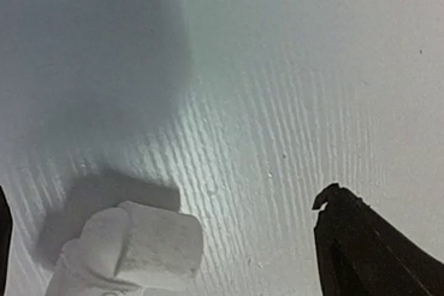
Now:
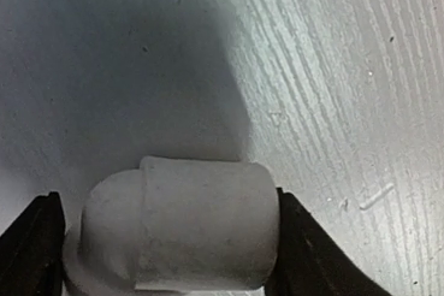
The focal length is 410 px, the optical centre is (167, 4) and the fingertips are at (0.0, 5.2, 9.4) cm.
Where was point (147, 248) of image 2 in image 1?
[132, 246]
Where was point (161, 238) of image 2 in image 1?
[139, 242]
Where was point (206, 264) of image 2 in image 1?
[163, 261]
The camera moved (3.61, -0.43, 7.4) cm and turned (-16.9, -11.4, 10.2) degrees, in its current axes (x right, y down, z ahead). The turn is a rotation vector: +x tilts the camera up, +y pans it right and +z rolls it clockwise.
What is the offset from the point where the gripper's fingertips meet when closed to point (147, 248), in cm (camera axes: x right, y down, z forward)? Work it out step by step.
In image 1: (132, 246)
Lens distortion: too large to triangulate
Depth by eye ≈ 7.4 cm
Right of the camera ≈ -0.4 cm
Down from the camera ≈ 5.0 cm
Offset = (right, down, depth) - fingertips = (-0.4, 5.0, 7.4) - (0.0, 5.2, 9.4) = (-0.4, -0.2, -2.0) cm
Between the fingers? yes
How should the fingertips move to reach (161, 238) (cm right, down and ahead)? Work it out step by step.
In image 1: (139, 242)
Lens distortion: too large to triangulate
Depth by eye ≈ 7.5 cm
Right of the camera ≈ -0.1 cm
Down from the camera ≈ 4.8 cm
Offset = (right, down, depth) - fingertips = (-0.1, 4.8, 7.5) - (0.0, 5.2, 9.4) = (-0.1, -0.4, -1.9) cm
Between the fingers? maybe
